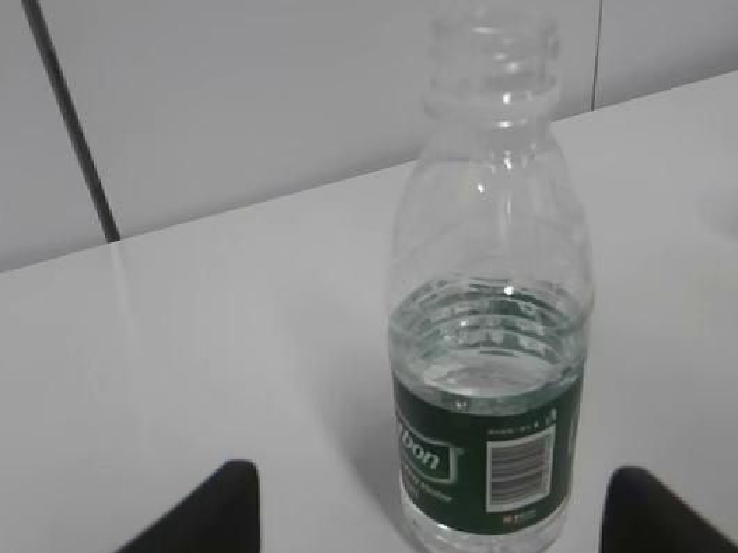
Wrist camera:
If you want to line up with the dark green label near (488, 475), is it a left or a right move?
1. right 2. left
1.
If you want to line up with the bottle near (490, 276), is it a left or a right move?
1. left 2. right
2.
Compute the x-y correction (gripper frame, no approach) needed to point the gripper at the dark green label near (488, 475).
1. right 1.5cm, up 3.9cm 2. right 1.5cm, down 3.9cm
2.
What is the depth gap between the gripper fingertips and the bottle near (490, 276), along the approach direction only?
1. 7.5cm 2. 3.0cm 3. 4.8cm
1.
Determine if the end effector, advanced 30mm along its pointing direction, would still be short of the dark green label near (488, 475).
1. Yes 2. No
1.
